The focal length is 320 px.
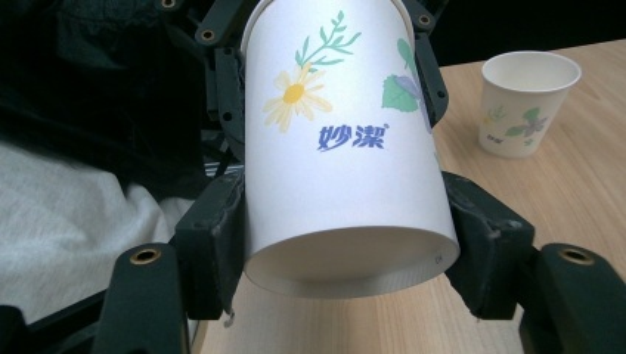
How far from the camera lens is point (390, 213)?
6.4 cm

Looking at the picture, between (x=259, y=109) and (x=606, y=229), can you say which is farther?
(x=606, y=229)

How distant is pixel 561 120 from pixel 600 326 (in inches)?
14.54

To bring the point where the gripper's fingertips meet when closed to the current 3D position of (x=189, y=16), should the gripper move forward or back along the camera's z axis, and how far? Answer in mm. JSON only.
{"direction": "forward", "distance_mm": 28}

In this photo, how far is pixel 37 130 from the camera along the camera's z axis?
25.7 centimetres

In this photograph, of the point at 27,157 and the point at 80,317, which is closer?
the point at 80,317

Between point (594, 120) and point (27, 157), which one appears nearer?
point (27, 157)

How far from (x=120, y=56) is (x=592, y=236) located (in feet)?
1.317

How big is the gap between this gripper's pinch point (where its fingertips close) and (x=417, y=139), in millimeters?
44

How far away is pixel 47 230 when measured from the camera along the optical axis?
225 millimetres

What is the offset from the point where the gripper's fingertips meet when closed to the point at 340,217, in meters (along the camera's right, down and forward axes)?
(-0.003, 0.000, -0.049)

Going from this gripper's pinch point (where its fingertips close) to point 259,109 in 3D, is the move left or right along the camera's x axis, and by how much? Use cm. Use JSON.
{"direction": "left", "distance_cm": 2.3}

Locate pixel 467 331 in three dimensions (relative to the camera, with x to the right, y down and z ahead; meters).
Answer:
(0.103, 0.101, 0.209)

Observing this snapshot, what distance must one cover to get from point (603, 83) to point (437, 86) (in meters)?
0.382

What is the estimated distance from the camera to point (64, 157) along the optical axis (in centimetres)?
27.5

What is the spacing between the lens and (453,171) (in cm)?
31.1

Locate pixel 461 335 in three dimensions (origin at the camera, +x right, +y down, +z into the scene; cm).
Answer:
(9.8, 10.3, 20.8)

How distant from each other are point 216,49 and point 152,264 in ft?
0.294

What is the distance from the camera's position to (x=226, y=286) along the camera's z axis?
0.234 feet

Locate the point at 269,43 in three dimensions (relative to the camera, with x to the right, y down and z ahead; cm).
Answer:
(-1.1, -3.7, 8.8)

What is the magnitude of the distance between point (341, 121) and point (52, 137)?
295 millimetres

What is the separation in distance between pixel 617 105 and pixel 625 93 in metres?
0.026

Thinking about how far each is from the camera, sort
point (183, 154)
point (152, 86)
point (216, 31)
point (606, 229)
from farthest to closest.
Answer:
point (183, 154) → point (152, 86) → point (606, 229) → point (216, 31)

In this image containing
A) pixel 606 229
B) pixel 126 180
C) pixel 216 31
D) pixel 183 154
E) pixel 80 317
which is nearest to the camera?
pixel 80 317

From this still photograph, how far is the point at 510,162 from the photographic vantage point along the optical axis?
0.306 meters

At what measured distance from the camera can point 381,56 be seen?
3.14 inches

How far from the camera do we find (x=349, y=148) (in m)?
0.069
